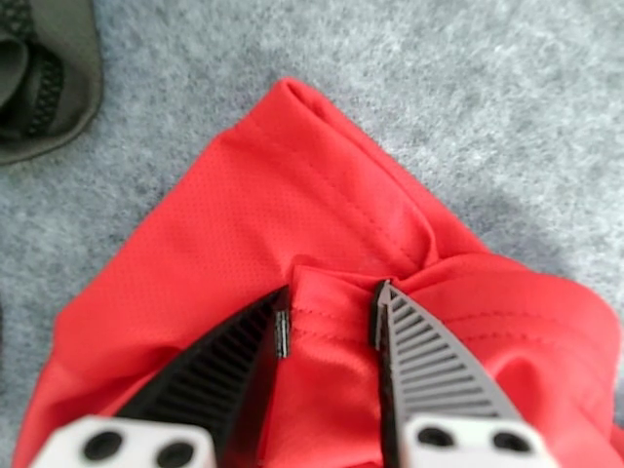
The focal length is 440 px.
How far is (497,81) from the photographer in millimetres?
110

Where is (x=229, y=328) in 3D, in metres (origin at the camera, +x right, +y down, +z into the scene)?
(-0.020, 0.022, 0.106)

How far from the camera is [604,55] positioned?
108 millimetres

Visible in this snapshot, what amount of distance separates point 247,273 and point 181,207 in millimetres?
25

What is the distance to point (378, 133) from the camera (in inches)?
4.47

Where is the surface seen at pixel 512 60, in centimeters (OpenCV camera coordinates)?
(4.9, -4.3, 10.8)

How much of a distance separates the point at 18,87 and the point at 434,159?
0.344ft

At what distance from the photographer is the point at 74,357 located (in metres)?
0.12

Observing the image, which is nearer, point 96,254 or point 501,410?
point 501,410

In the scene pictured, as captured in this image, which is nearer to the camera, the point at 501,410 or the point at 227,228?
the point at 501,410

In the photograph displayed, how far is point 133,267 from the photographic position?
0.388ft

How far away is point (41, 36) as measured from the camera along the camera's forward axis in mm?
98

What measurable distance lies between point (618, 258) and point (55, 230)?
157 mm

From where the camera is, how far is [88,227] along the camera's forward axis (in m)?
0.12

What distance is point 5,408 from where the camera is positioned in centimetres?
14.1

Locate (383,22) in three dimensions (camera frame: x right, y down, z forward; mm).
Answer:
(17, -51, 106)

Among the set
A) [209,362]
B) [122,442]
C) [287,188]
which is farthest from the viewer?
[287,188]

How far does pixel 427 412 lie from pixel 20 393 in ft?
0.42

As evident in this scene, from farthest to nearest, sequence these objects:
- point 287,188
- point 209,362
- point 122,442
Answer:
1. point 287,188
2. point 209,362
3. point 122,442

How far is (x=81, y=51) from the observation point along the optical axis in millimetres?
100

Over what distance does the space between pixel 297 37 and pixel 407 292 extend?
2.81 inches

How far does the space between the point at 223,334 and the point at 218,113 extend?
55mm

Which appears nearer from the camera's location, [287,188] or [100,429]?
[100,429]
